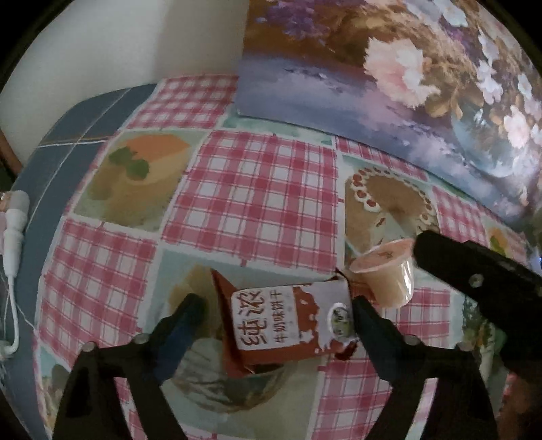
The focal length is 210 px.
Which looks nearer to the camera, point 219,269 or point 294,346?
point 294,346

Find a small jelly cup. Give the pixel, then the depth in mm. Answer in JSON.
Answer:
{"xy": [386, 274], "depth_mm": 106}

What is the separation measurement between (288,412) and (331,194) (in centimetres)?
16.4

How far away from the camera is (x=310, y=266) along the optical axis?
13.7cm

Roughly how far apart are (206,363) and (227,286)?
5.2cm

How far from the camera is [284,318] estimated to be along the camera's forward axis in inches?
3.88

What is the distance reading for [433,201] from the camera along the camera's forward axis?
180 millimetres

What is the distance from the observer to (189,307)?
9.6 cm

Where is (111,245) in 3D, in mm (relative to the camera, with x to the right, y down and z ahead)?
(-126, 6, 125)

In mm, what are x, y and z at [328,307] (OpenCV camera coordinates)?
(29, 36, 103)

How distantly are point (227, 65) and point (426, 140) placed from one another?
28.3cm

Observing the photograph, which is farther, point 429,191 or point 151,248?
point 429,191

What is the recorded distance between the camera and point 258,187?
0.520 ft

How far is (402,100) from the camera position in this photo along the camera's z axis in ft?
0.478

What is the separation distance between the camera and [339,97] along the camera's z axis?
6.42 inches

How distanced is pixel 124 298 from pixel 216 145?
14.9 centimetres

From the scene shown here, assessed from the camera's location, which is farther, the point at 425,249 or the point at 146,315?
the point at 146,315

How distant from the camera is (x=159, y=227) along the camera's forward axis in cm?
13.5
